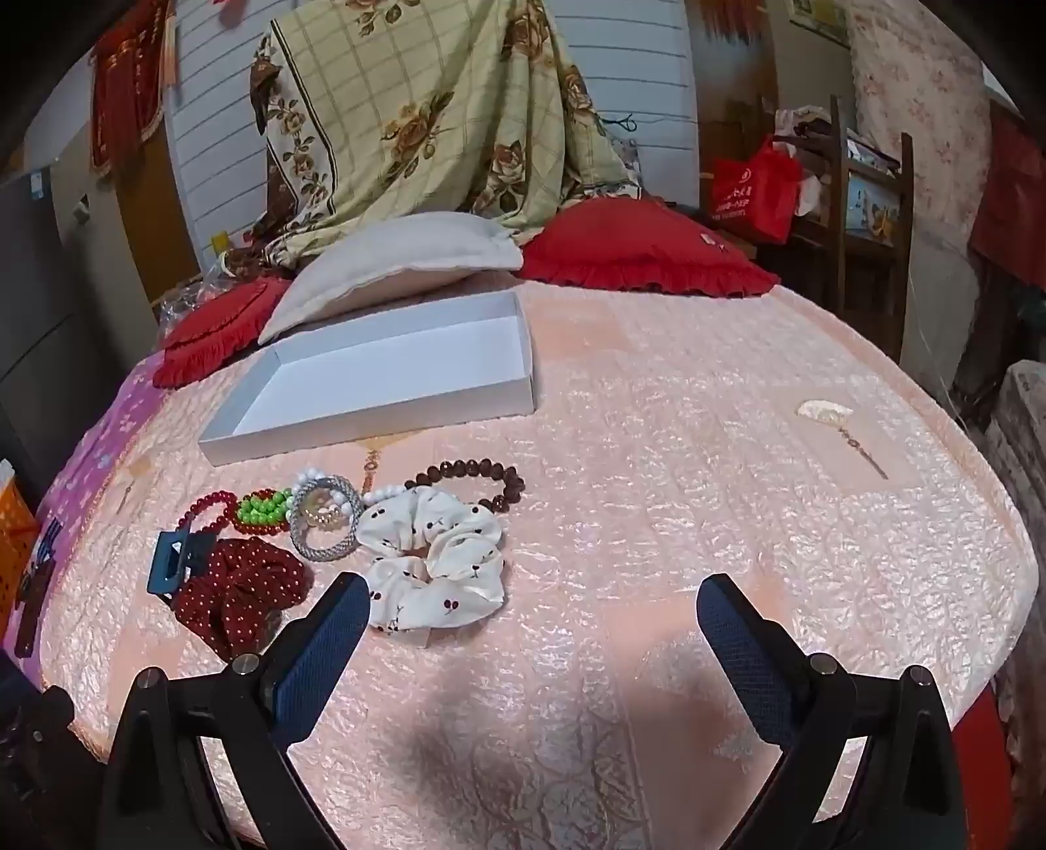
Q: Which is nearest the camera out of the white scrunchie at [448, 588] and the white box at [448, 361]? Answer in a sentence.
A: Comparing how far the white scrunchie at [448, 588] and the white box at [448, 361] are from the camera, the nearer is the white scrunchie.
Q: How wide must the gripper open to fit around the white scrunchie at [448, 588]? Tell me briefly.
A: Edge to edge, the white scrunchie at [448, 588] spans 6.7 centimetres.
Q: What's the depth of the beige pillow at [397, 257] in this frame? Answer in a sentence.
A: From the lens, the beige pillow at [397, 257] is about 48.7 centimetres away.
